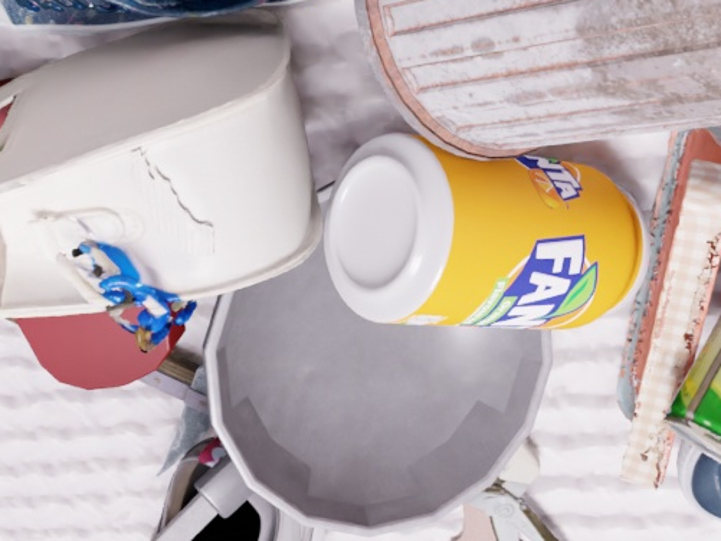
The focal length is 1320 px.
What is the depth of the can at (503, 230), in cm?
58.6
